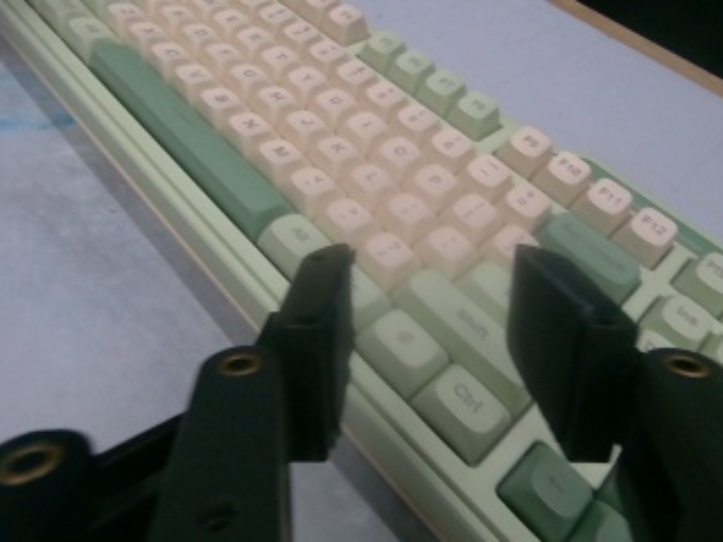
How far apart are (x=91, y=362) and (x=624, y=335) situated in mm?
144

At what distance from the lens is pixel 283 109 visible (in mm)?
195

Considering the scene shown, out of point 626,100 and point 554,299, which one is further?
point 626,100

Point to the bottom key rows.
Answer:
(412, 213)

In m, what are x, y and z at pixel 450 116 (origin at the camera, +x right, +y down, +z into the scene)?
(0.038, -0.066, 0.208)

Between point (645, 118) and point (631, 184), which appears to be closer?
point (631, 184)

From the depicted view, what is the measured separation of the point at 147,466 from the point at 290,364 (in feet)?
0.08

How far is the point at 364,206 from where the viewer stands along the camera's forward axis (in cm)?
17.3

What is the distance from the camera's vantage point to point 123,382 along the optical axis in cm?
14.7

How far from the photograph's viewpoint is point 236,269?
155mm

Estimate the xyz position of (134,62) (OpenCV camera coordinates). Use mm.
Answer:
(-91, -85, 203)

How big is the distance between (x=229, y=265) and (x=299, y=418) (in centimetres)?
8.8

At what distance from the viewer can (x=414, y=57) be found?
0.726 feet

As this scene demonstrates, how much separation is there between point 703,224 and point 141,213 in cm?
26.6

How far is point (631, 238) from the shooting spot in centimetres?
17.1

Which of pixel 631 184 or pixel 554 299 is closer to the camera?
pixel 554 299

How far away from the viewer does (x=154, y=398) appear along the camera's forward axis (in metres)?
0.15

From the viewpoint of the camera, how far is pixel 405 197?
0.17 m
